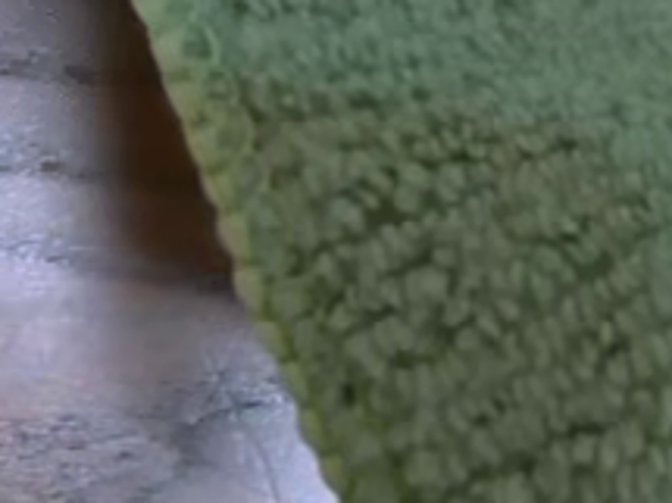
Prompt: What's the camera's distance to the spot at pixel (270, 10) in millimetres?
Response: 84

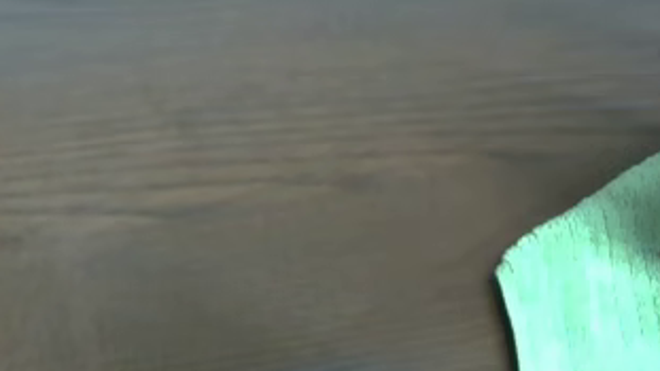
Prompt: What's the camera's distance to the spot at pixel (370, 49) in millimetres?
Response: 433

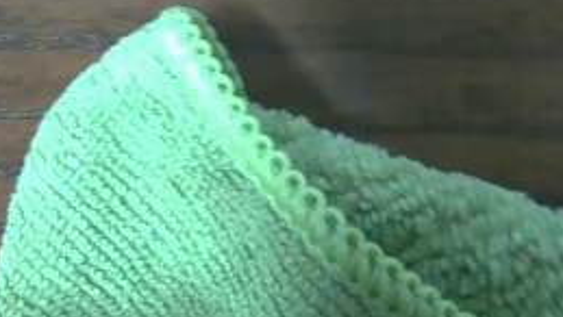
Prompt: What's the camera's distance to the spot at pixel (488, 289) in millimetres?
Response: 96

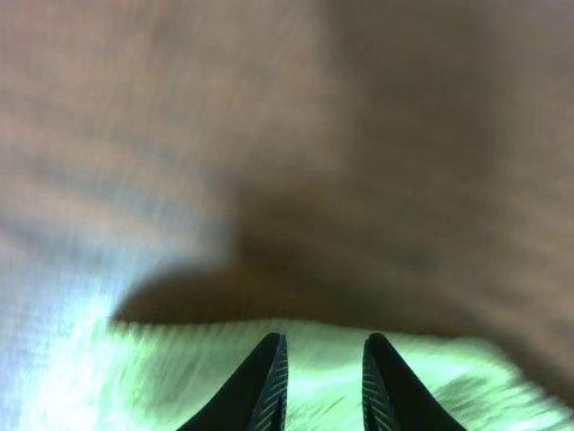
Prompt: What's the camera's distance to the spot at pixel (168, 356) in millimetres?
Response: 118

